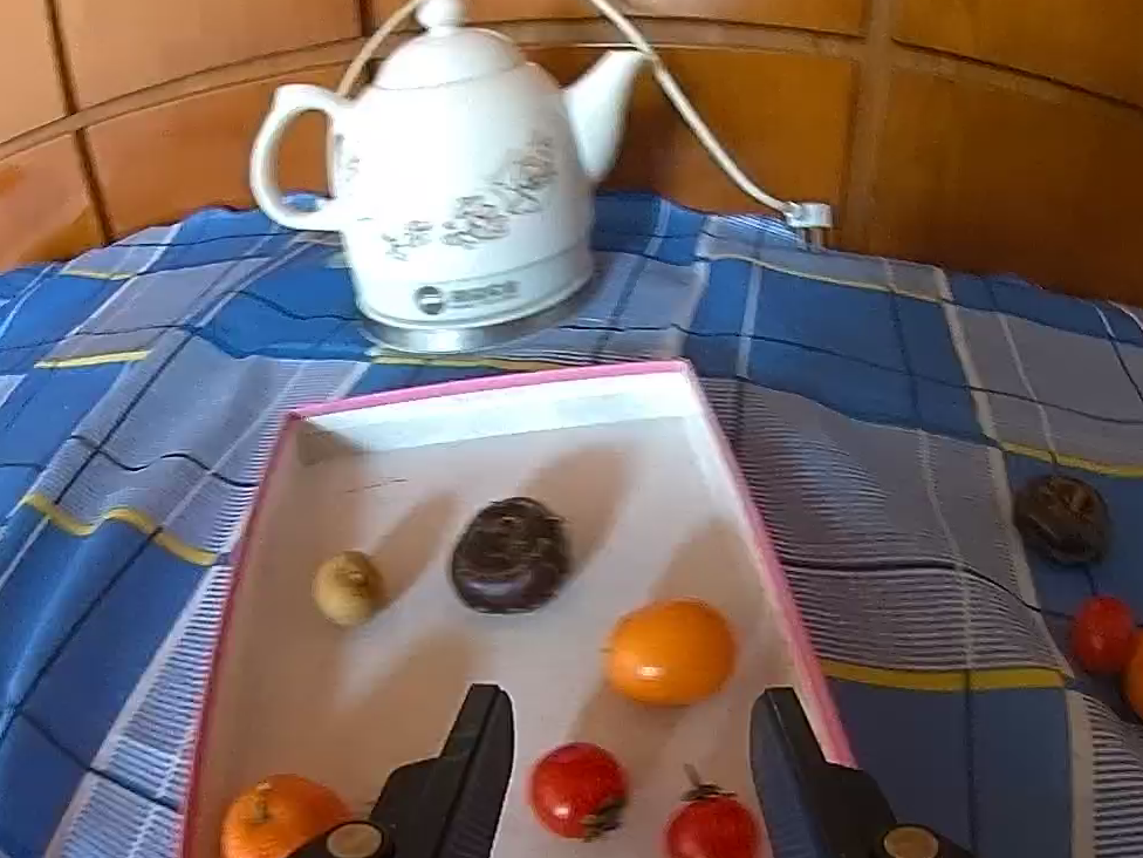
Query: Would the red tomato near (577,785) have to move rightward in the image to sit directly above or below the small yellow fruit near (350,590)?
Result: no
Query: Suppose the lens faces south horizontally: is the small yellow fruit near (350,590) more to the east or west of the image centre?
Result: east
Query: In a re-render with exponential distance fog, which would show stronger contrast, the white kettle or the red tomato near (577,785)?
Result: the red tomato
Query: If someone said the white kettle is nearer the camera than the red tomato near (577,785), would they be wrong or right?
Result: wrong
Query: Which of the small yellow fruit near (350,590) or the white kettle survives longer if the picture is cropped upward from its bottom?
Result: the white kettle
